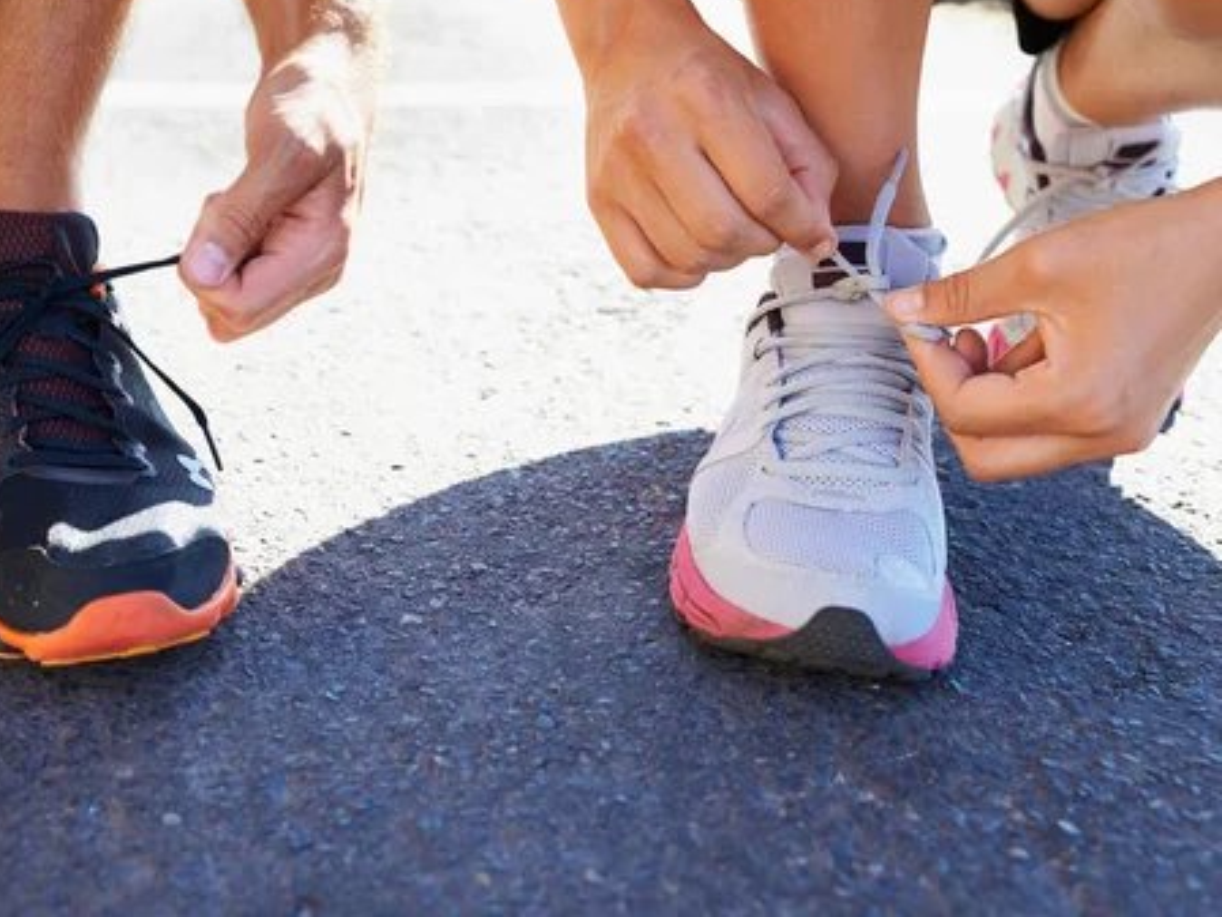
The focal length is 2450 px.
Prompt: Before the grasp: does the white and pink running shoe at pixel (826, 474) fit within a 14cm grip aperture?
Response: yes

